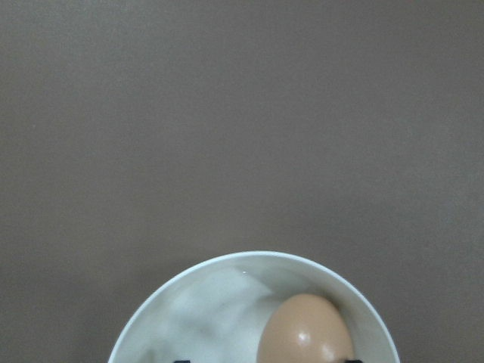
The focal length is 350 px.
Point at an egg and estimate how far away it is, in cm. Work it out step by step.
Position in the image: (306, 330)
Edges: (265, 328), (347, 328)
Apparent size = 347 - 265 = 82 px
Actual size ~ 3.6 cm
Distance from the camera = focal length * actual size / apparent size = 350 * 3.6 / 82 = 15.4 cm
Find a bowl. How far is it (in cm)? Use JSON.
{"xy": [207, 317], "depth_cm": 17.6}
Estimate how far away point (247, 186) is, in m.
0.188
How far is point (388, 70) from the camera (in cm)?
19.9
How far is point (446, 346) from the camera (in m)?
0.190
